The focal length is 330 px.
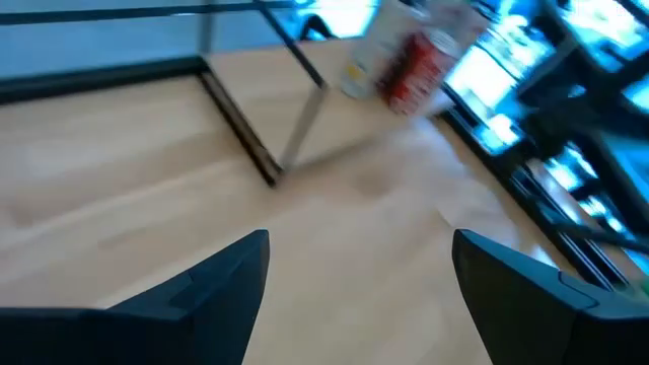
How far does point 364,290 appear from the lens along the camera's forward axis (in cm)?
40.2

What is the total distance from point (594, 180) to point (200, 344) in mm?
983

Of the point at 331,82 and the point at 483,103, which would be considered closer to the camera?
the point at 331,82

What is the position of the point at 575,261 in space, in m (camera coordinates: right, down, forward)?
(0.445, 0.134, 0.582)

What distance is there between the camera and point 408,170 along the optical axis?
0.543m

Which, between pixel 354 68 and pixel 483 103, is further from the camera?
pixel 483 103

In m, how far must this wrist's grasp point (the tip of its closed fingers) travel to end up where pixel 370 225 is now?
0.352

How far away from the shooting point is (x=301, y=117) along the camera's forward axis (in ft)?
1.462

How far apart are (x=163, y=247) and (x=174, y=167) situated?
3.90 inches

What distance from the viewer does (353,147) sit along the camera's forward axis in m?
0.521

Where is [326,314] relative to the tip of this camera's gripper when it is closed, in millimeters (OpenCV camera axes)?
(-12, 126, 258)

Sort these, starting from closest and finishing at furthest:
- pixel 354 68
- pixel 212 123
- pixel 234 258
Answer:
pixel 234 258 < pixel 212 123 < pixel 354 68

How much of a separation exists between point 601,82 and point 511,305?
592 millimetres

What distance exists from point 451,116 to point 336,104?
29.4 cm

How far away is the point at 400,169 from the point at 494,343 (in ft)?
1.527

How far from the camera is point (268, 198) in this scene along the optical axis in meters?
0.414

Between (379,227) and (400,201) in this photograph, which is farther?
(400,201)

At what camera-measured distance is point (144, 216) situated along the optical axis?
346 millimetres

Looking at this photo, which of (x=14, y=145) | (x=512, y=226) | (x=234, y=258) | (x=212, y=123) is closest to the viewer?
(x=234, y=258)

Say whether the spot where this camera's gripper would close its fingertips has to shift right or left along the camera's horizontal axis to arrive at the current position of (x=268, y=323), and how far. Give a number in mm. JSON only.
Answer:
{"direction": "left", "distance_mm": 72}

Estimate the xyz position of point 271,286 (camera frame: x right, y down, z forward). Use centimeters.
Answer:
(-6.2, 11.0, 36.0)

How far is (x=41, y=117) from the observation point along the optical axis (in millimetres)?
356

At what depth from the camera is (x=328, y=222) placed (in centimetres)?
43.2

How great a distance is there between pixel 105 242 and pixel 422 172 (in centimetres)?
45.3

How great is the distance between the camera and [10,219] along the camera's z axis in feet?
0.982

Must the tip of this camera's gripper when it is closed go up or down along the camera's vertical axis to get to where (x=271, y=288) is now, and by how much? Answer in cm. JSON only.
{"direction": "down", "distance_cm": 9.3}

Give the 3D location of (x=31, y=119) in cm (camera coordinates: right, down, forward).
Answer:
(-31.9, -7.2, 35.1)
